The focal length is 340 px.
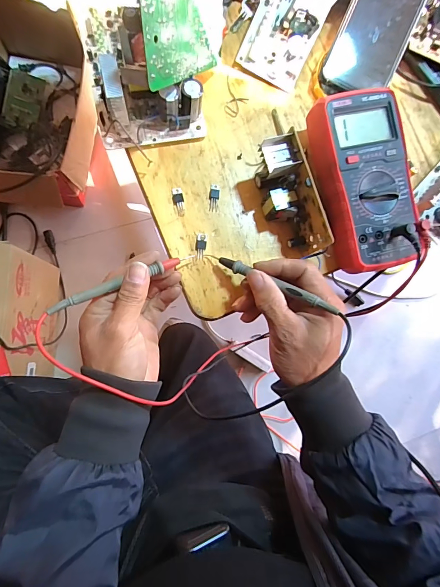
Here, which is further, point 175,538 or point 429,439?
point 429,439

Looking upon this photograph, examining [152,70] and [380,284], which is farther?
[380,284]

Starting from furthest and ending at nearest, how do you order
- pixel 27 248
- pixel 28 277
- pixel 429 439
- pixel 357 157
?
pixel 429 439
pixel 27 248
pixel 28 277
pixel 357 157

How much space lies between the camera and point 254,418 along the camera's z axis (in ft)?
1.89

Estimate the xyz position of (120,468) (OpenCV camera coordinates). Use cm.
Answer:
(-8.2, 14.5, 28.3)

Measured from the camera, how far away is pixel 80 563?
252mm

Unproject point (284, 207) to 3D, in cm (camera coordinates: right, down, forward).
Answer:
(6.5, -8.7, 34.5)

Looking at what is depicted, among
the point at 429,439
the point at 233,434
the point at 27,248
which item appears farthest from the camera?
the point at 429,439

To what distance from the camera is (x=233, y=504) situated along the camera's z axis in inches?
15.79

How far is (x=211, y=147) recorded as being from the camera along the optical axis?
375 millimetres

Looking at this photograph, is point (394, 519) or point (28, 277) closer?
point (394, 519)

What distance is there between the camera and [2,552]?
242 millimetres

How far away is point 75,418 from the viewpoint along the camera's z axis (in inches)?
11.34

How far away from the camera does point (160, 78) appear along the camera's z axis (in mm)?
302

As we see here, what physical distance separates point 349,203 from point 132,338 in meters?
0.25

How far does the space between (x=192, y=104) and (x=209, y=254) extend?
0.15 metres

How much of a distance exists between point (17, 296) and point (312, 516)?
0.58 metres

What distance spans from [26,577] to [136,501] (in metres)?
0.09

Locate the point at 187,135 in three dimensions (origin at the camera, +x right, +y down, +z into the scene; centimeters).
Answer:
(-3.5, -17.1, 36.8)

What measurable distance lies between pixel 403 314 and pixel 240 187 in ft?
2.68

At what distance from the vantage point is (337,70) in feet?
1.24

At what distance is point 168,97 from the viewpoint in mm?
330

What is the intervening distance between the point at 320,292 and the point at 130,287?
0.17 meters
